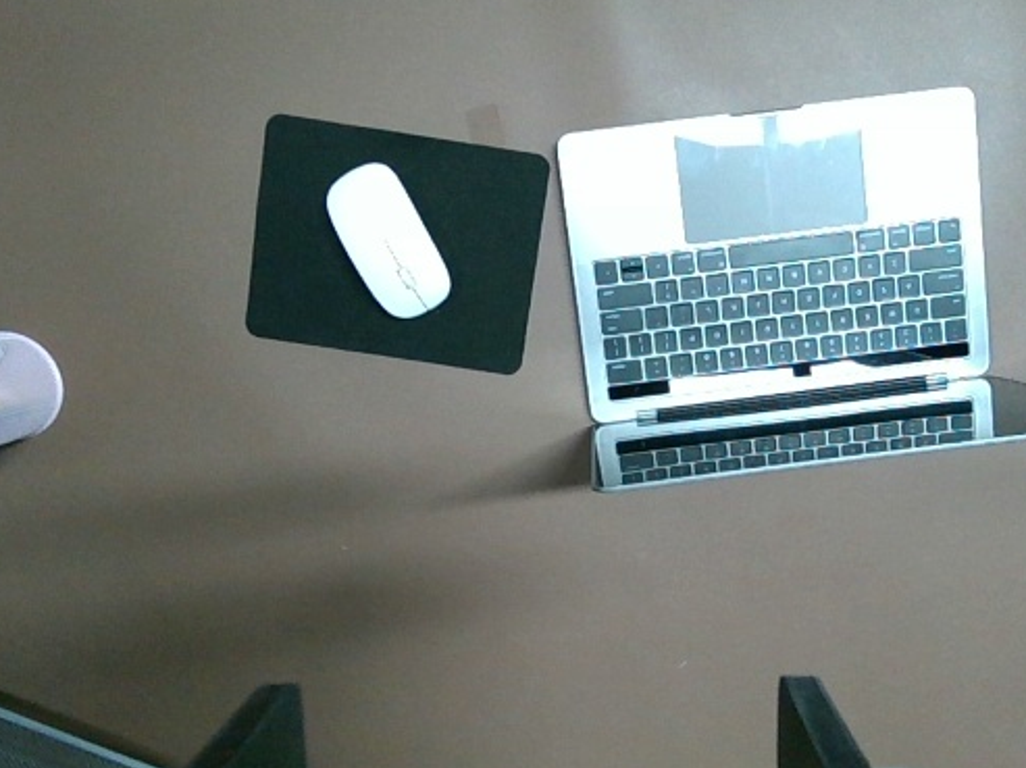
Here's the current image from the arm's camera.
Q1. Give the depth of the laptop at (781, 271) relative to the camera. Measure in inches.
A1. 23.3 inches.

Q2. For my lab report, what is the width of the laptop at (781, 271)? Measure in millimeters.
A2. 300 millimeters.

